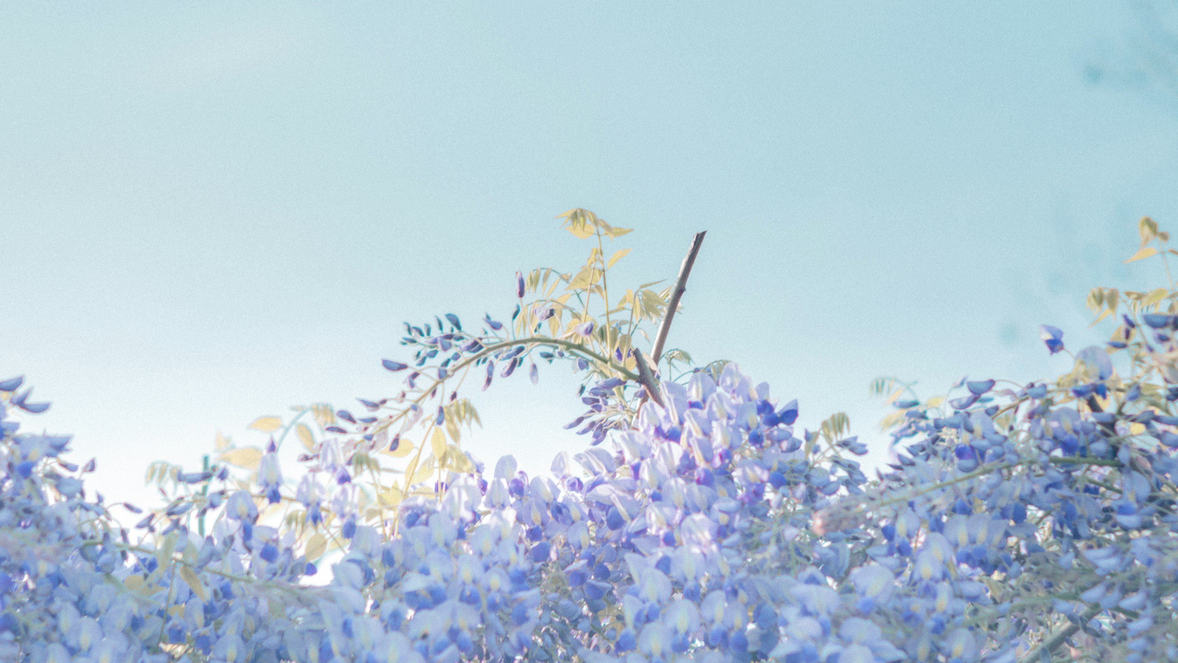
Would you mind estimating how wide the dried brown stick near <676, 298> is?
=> 0.008 meters
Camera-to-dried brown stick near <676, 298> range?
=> 0.831 meters
